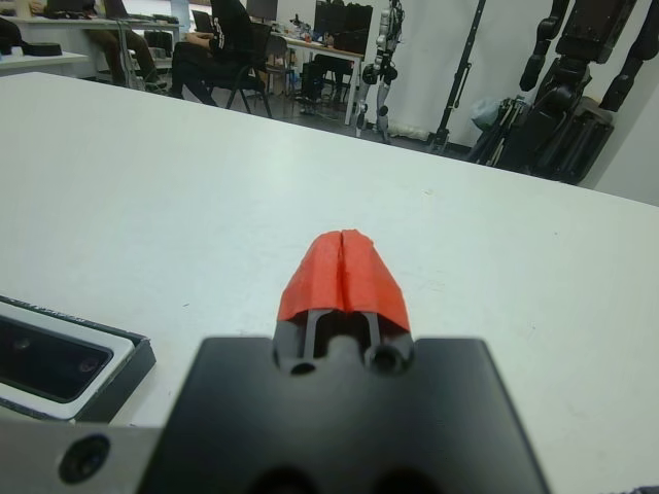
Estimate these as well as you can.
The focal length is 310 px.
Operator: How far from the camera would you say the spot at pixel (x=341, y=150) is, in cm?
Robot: 51.6 centimeters
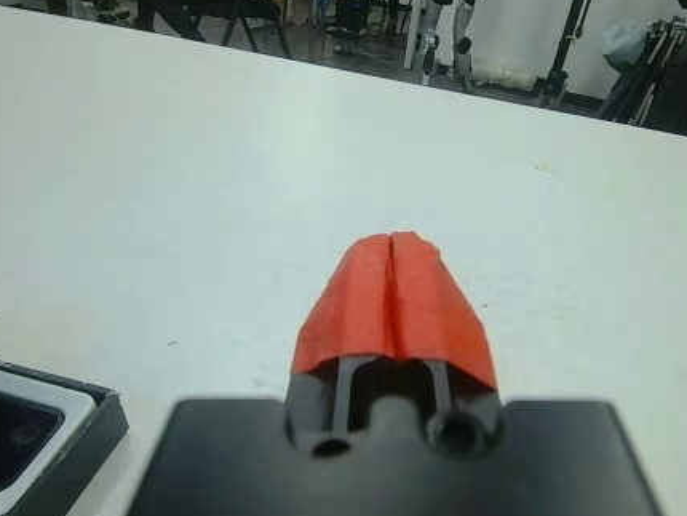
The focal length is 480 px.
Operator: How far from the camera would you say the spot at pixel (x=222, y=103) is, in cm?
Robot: 47.9 centimeters
